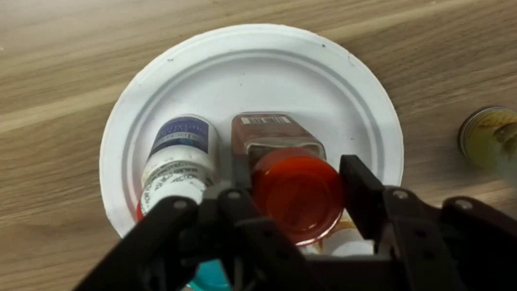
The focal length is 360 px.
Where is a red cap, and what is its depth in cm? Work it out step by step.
Location: (297, 180)
Endpoints: (264, 156), (333, 226)
Span in pixels = sqrt((333 - 264)^2 + (226 - 156)^2) = 98 px
True span: about 4.4 cm
Distance = focal length * true span / span in pixels = 360 * 4.4 / 98 = 16.2 cm
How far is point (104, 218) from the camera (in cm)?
28.8
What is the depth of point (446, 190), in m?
0.287
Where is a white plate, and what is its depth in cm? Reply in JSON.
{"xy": [254, 66], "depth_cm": 24.4}
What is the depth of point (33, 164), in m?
0.271
